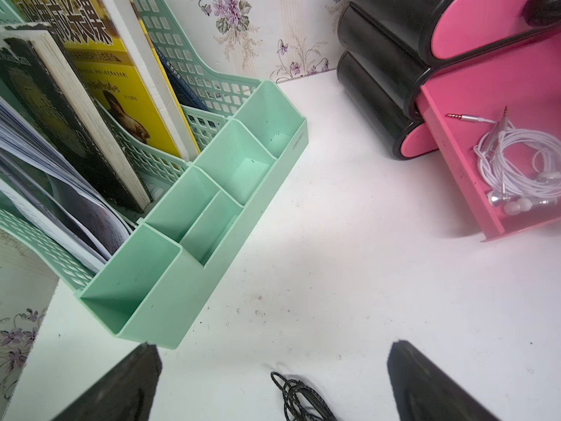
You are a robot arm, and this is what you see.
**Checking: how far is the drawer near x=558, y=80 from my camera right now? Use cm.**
25.8 cm

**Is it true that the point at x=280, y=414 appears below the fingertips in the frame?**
yes

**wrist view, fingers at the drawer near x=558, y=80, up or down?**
up

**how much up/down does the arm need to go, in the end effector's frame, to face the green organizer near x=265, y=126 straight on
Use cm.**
up: 3.2 cm

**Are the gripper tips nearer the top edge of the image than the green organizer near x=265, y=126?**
no

